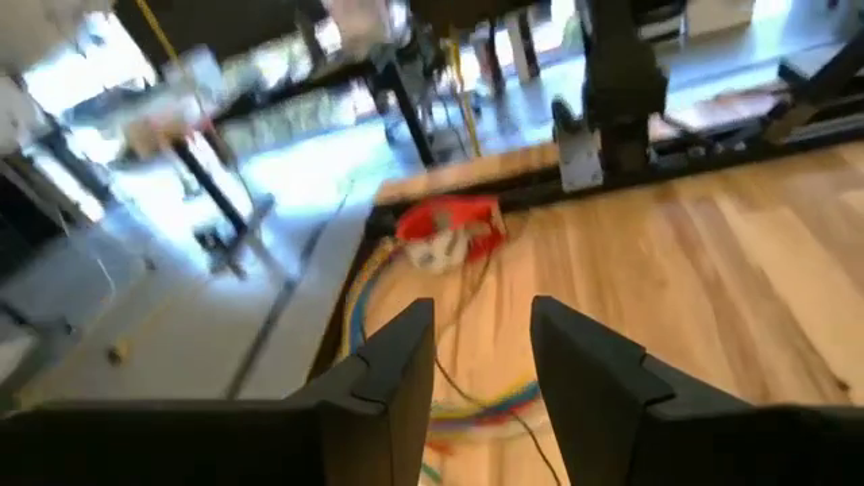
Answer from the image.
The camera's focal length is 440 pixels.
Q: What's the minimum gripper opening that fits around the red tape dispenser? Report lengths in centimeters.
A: 12.5 cm.
